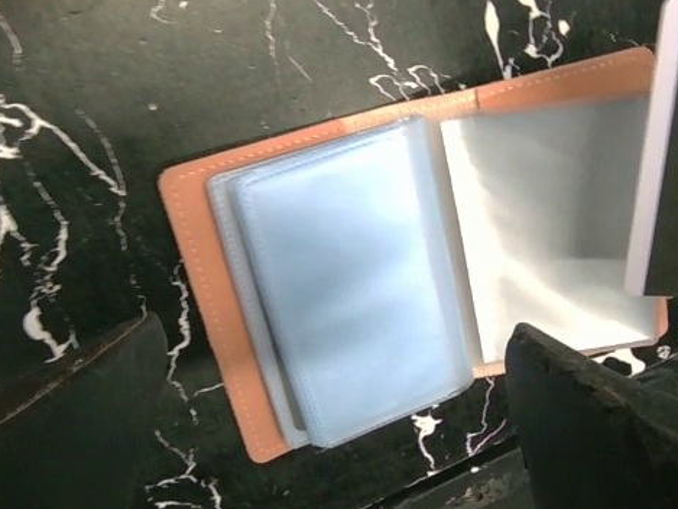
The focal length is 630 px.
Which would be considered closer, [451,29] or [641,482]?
[641,482]

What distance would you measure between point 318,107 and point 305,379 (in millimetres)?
86

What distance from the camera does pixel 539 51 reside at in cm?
20.8

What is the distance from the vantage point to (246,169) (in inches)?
7.24

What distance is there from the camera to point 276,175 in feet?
0.60

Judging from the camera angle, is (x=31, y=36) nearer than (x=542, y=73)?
Yes

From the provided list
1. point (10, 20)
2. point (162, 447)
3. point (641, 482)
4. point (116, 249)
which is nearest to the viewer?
point (641, 482)

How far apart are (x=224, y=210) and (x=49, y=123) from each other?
5.3 cm

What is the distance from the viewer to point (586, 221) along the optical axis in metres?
0.21

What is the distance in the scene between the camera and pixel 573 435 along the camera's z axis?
0.11 m

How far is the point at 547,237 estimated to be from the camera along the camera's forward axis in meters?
0.21

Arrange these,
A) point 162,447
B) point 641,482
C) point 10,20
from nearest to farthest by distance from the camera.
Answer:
point 641,482 < point 10,20 < point 162,447

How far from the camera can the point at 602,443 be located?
0.10 metres

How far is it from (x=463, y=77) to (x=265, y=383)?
0.12 meters

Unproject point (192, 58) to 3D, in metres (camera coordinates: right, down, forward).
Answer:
(-0.041, -0.056, 0.178)

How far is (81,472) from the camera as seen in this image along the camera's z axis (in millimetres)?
103

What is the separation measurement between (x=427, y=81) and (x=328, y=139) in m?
0.04

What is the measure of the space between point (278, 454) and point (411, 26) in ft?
0.48

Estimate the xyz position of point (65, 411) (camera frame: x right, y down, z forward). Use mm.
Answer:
(-43, 25, 97)

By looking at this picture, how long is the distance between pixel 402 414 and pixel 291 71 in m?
0.12

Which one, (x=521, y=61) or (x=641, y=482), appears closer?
(x=641, y=482)

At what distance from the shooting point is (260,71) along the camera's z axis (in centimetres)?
18.4

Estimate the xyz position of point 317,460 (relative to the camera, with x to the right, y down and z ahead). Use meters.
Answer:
(-0.008, 0.075, 0.226)
